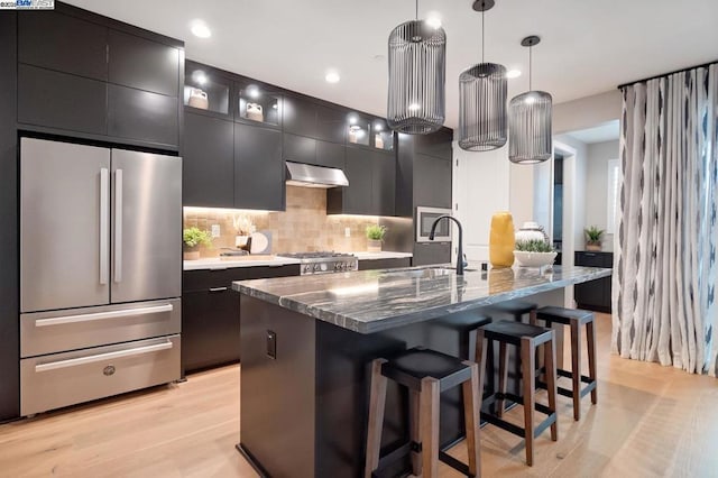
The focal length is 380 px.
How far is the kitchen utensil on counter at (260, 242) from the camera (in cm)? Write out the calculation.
Opposite edges: (260, 231), (260, 254)
Physical span ≈ 23.2 cm
Span in the image = 254 − 231 = 23 px
Depth = focal length × physical span ÷ span in the image = 380 × 23.2 ÷ 23 = 383.3 cm
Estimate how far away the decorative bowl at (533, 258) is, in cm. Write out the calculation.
Opposite edges: (514, 258), (555, 259)
Physical span ≈ 29.6 cm
Span in the image = √((555 − 514)² + (259 − 258)²) = 41 px
Depth = focal length × physical span ÷ span in the image = 380 × 29.6 ÷ 41 = 274.3 cm
